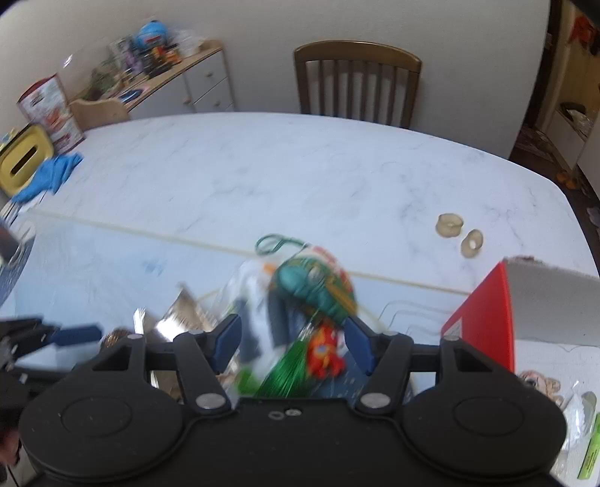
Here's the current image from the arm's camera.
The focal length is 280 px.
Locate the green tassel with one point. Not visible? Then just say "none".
(284, 378)
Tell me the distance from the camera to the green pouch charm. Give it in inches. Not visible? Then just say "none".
7.7
